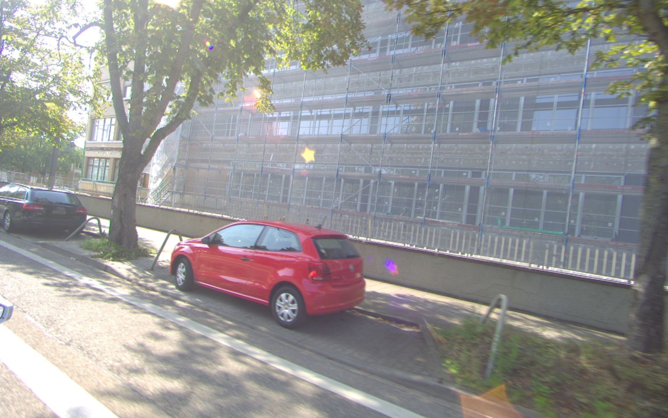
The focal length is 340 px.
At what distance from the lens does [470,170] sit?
1679 centimetres

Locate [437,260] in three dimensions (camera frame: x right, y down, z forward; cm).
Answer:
(251, 99, 846)

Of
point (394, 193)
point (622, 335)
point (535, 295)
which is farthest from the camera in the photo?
point (394, 193)

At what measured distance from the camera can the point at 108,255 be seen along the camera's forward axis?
769 cm

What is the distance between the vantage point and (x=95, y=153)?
3651 centimetres

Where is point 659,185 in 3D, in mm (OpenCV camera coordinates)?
(3379, -331, 3585)

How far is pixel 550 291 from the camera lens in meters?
7.19

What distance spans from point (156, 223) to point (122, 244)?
6.48m

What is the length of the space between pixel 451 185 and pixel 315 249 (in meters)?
12.2

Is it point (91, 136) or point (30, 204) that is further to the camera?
point (91, 136)

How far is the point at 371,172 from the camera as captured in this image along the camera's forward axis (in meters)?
17.9

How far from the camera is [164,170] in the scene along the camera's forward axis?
1194 inches

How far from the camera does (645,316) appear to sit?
3.54 metres

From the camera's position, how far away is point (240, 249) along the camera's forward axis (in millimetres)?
5553

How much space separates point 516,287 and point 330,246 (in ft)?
15.5

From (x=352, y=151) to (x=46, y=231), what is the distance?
14.5 metres

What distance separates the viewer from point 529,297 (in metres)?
7.38

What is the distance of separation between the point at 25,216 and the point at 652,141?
13.7 m

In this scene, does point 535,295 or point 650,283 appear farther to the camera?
point 535,295

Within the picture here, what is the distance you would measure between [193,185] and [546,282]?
26.6 meters

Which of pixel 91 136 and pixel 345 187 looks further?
pixel 91 136

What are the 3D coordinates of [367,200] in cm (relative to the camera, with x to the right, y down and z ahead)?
(166, -91, 1783)

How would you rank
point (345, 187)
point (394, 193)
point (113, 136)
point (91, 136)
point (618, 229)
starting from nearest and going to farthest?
point (618, 229) < point (394, 193) < point (345, 187) < point (113, 136) < point (91, 136)
